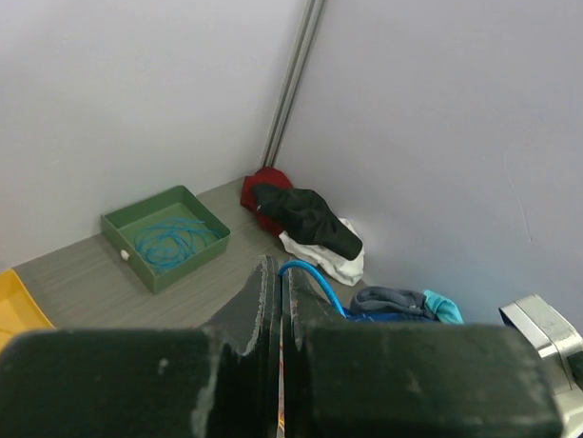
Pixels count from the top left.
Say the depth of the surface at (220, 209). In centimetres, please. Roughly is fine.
Its depth is about 92 centimetres.
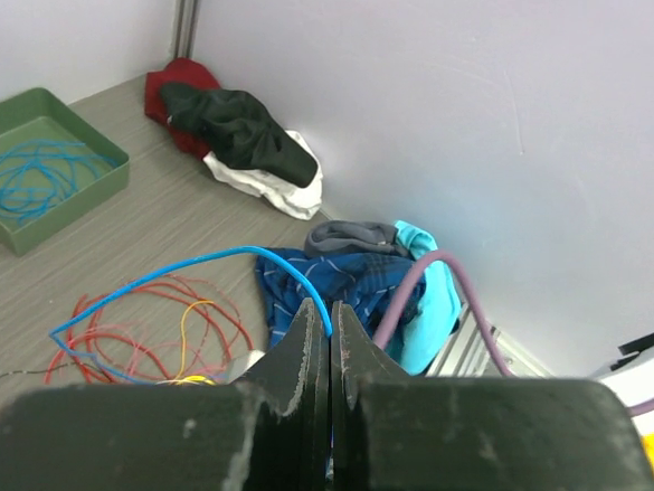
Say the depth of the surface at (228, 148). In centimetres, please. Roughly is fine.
Its depth is about 68 centimetres.
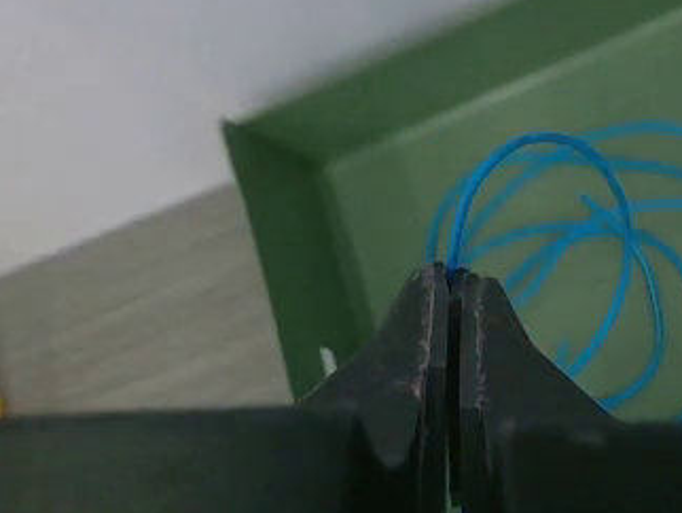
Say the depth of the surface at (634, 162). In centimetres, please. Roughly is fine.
Its depth is about 29 centimetres.
